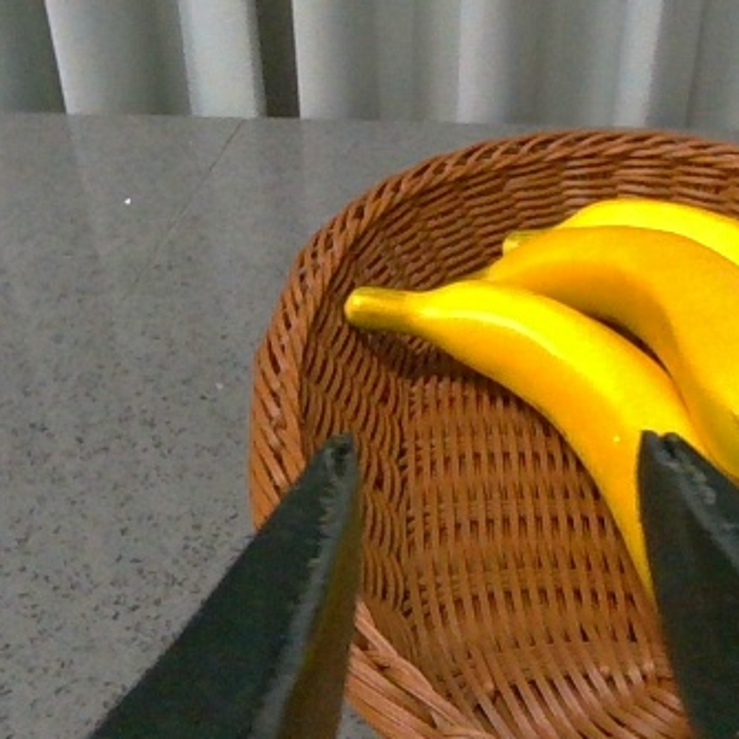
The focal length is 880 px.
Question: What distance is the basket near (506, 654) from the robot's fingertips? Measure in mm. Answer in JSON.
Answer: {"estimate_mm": 172}

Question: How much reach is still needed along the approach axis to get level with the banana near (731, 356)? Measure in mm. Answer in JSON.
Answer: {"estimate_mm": 128}

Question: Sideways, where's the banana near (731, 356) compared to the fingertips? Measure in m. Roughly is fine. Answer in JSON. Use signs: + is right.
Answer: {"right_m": 0.09}

